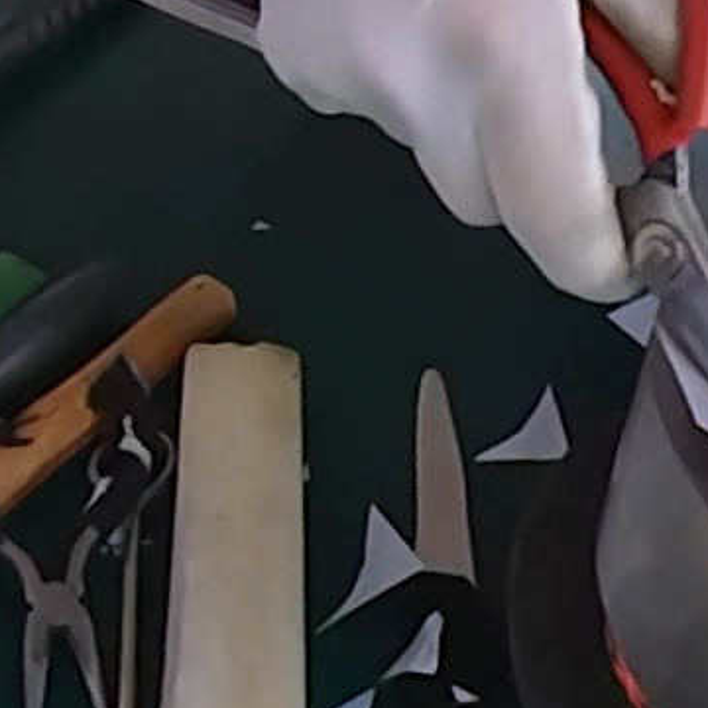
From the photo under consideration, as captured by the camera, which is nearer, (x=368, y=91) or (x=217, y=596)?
(x=368, y=91)

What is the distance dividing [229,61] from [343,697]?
0.393m

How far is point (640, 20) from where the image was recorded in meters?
0.230

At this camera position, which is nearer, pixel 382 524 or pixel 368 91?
pixel 368 91

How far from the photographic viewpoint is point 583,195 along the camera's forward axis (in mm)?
226

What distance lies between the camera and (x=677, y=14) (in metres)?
0.227

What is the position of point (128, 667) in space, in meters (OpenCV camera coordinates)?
(-0.064, 0.088, 0.319)

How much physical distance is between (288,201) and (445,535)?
17.9cm

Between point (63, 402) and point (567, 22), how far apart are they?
21.4 centimetres

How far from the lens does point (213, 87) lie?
60.6cm

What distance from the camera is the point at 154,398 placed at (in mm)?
373

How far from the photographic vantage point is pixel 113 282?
1.314 ft

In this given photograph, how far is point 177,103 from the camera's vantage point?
0.595 metres

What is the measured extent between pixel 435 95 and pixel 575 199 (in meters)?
0.035

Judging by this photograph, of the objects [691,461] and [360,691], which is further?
[360,691]

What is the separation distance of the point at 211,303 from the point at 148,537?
9.4cm

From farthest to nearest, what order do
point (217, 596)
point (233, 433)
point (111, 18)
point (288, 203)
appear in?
point (111, 18), point (288, 203), point (233, 433), point (217, 596)

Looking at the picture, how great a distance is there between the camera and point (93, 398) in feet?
1.201

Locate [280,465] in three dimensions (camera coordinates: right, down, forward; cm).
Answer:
(-2.3, 3.4, 34.4)

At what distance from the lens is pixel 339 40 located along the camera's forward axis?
0.228 meters

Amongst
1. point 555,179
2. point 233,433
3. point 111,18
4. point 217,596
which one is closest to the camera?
point 555,179

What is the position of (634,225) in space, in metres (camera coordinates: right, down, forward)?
(0.058, -0.027, 0.239)

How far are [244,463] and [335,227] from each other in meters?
0.173
